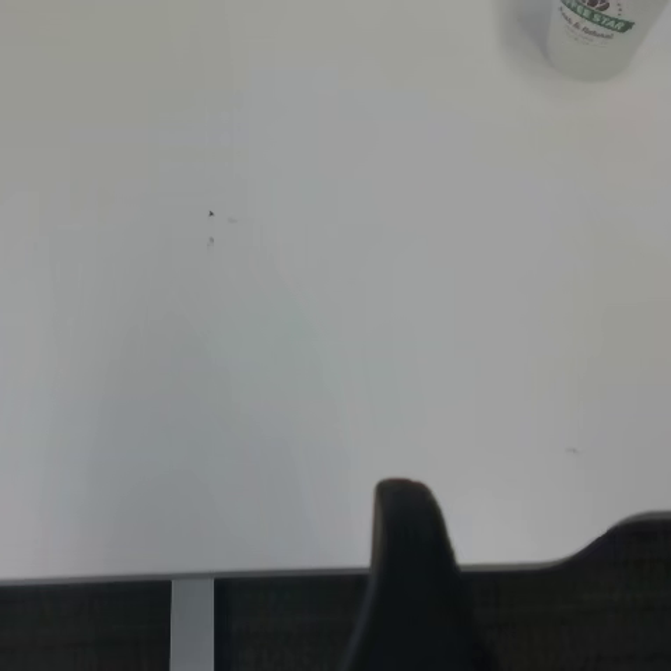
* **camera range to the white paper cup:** 54.9 cm
